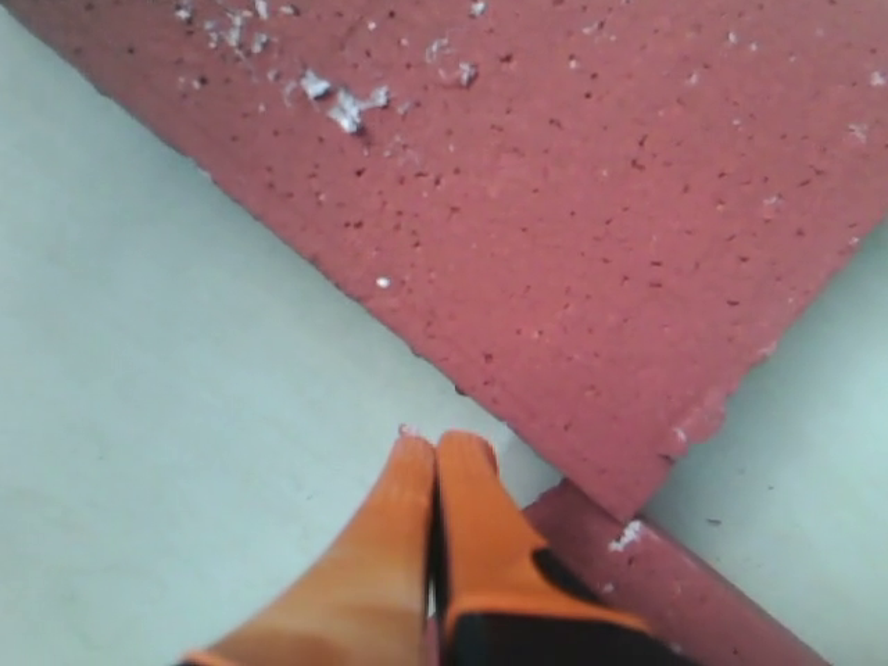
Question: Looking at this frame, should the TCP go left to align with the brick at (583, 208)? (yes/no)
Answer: no

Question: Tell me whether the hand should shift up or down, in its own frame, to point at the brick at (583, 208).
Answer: up

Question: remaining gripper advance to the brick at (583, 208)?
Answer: 3.3 centimeters

